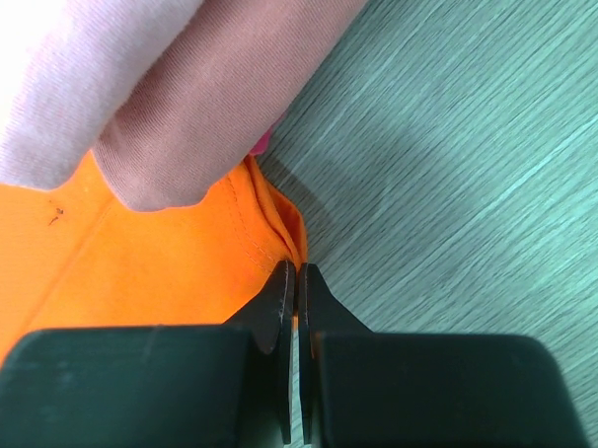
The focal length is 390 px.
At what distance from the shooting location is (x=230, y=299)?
0.614ft

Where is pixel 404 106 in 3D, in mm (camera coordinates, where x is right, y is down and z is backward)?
(42, -47, -153)

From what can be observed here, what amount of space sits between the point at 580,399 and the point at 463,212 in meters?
0.089

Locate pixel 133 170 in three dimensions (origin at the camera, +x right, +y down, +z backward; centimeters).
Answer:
(-4.4, -1.4, -10.3)

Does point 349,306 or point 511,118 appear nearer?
point 511,118

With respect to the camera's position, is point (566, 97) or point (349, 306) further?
point (349, 306)

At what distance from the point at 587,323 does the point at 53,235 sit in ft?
0.814

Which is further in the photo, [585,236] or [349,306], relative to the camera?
[349,306]

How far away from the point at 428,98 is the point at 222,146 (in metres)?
0.088

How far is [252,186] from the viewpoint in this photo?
0.532 feet

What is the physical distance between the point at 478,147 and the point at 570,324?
7.8cm

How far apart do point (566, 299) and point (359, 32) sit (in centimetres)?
13.3

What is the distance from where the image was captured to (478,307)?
157 millimetres

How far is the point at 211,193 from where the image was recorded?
0.173m

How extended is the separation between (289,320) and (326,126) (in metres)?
0.097

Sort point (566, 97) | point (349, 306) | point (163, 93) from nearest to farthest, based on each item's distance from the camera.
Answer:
point (163, 93)
point (566, 97)
point (349, 306)

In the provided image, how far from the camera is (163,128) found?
0.098 m

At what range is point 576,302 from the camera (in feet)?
0.478

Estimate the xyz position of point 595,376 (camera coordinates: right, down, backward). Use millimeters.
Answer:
(117, 60, -148)

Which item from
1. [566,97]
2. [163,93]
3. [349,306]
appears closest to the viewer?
[163,93]

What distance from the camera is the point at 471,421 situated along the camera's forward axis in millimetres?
30

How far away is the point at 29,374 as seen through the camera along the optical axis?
1.28 inches

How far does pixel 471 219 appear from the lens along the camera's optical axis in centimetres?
15.2
